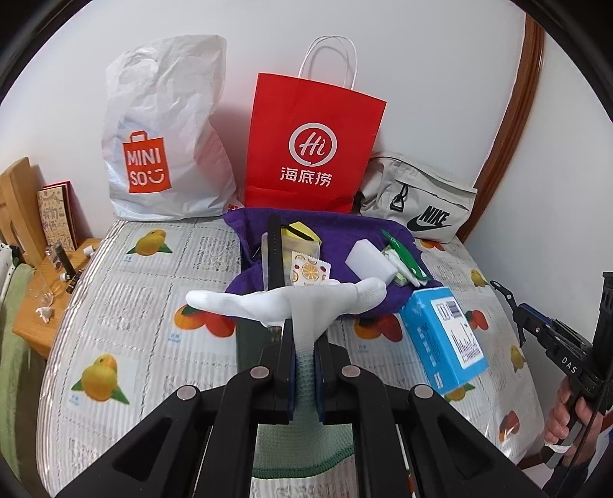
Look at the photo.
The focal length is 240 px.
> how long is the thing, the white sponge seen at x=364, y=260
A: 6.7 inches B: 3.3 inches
B
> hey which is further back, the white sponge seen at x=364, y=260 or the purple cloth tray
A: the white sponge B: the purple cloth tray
B
